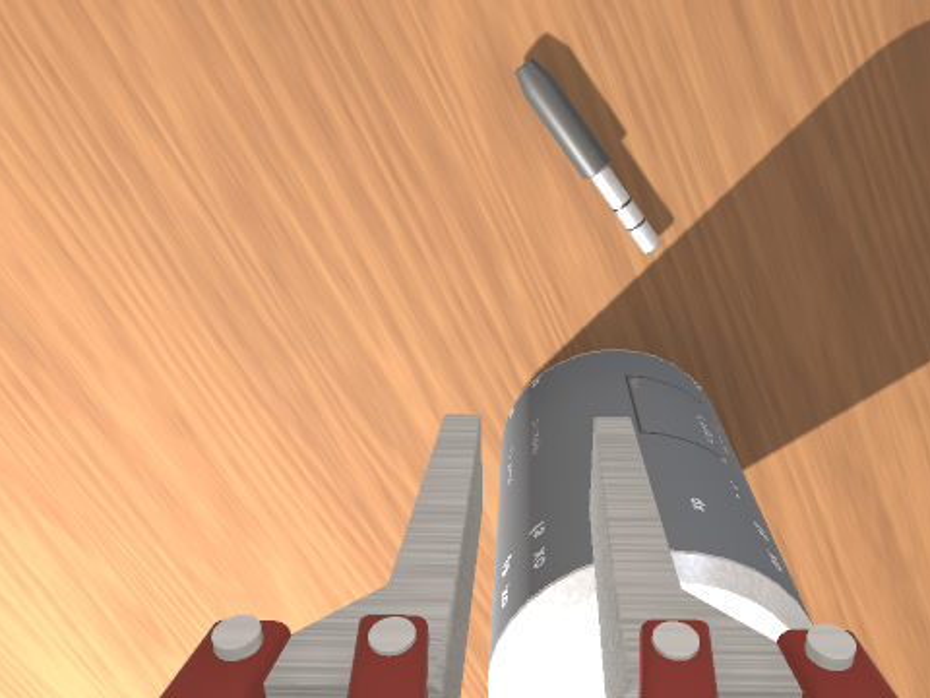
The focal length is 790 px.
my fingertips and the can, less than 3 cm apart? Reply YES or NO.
NO.
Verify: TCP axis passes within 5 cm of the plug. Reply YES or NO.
YES.
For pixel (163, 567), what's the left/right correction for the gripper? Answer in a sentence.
That's 13.9 cm left.
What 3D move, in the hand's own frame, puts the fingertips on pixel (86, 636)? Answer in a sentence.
It's 17.5 cm left, 16.0 cm down and 12.0 cm forward.
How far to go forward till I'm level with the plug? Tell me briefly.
11.9 cm in the pointing direction.
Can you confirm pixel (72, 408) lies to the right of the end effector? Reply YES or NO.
NO.
